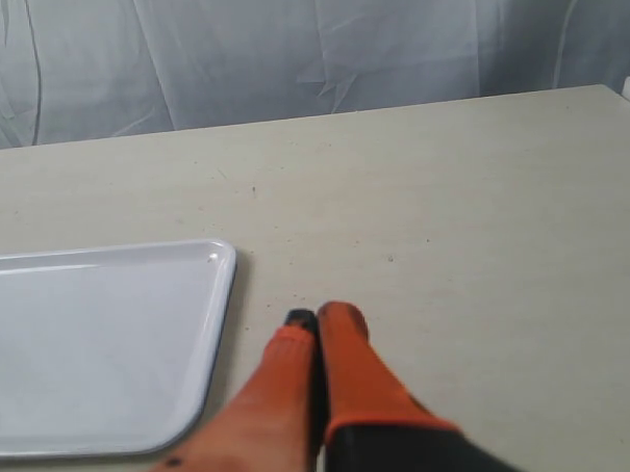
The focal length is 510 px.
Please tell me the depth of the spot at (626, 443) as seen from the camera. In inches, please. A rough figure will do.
11
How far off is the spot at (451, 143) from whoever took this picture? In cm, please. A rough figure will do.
55
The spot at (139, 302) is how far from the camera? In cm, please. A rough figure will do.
39
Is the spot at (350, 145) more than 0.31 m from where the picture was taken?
Yep
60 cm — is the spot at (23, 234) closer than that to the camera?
Yep
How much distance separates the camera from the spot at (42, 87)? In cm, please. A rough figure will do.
69
